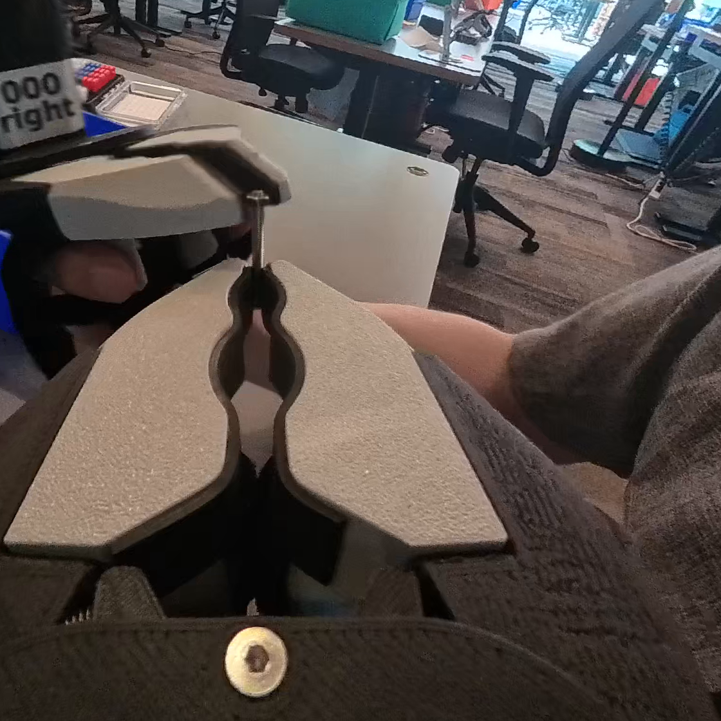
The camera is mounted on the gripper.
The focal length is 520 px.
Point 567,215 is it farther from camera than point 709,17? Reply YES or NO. NO
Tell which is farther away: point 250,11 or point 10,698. point 250,11
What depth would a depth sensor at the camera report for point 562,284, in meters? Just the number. 2.31
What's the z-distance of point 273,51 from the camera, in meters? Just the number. 2.27
